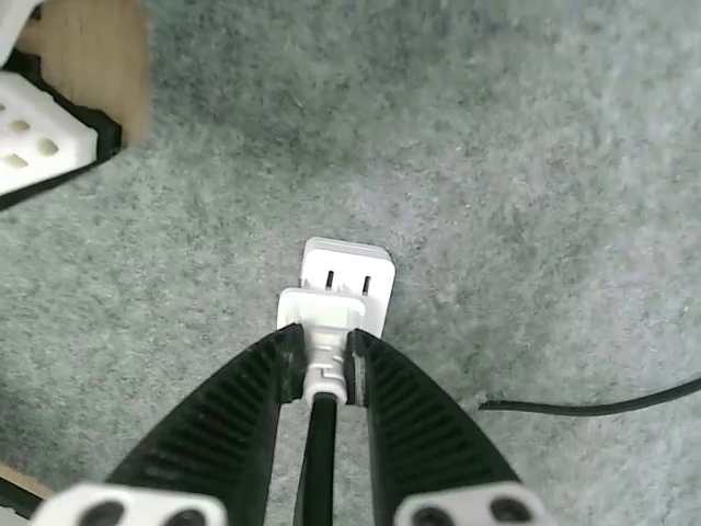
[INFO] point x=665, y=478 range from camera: 22.8 cm
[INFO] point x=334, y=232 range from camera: 17.3 cm
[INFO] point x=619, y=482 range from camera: 22.6 cm
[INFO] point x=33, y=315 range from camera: 17.4 cm
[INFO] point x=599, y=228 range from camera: 17.9 cm
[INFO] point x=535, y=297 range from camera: 18.8 cm
